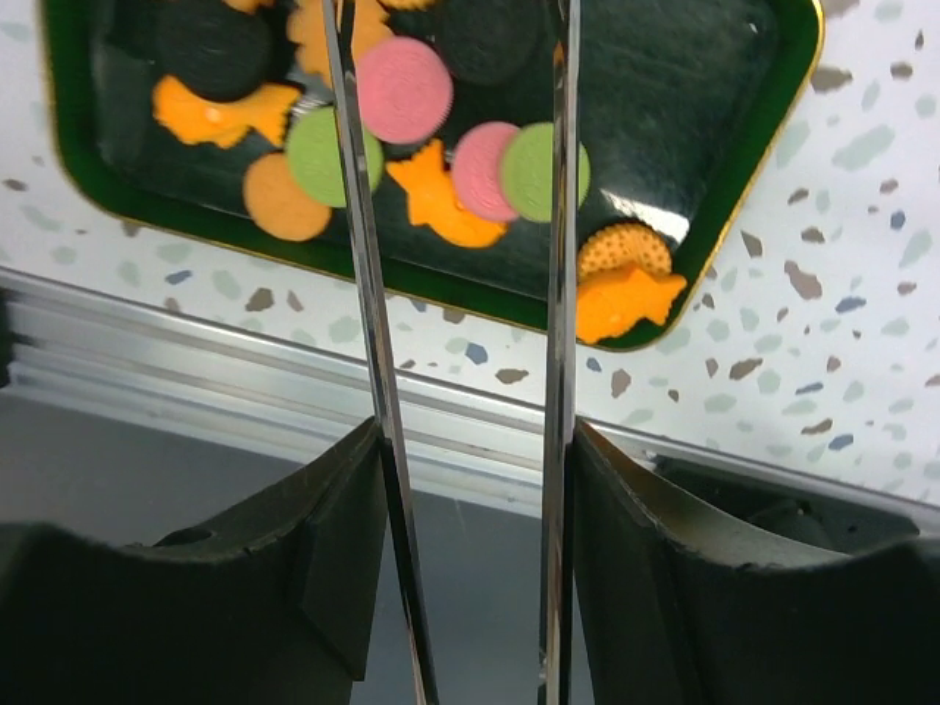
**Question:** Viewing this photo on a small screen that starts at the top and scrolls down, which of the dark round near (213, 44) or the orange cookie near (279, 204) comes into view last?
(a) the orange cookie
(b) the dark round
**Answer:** (a)

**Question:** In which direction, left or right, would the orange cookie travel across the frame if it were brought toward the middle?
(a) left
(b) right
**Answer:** (b)

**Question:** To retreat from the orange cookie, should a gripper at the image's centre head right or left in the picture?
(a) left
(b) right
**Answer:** (b)

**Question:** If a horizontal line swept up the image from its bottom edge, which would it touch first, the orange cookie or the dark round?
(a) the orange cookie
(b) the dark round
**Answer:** (a)

